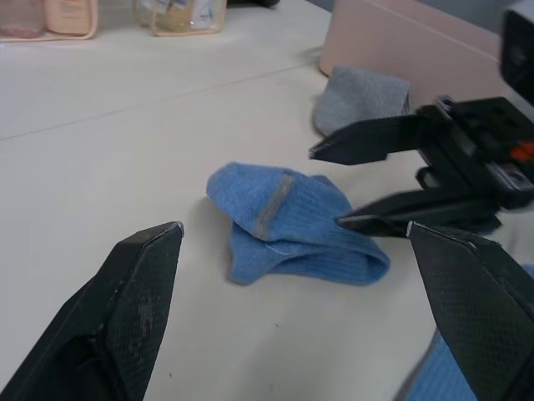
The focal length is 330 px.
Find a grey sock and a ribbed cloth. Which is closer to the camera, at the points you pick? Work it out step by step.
Grey sock: at (359, 95), depth ≈ 34.2 cm
Ribbed cloth: at (282, 210), depth ≈ 18.7 cm
Comparison: 18.7 < 34.2
Closer to the camera: ribbed cloth
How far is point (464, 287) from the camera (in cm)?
7.4
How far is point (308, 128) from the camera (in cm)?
32.5
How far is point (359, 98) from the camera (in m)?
0.342
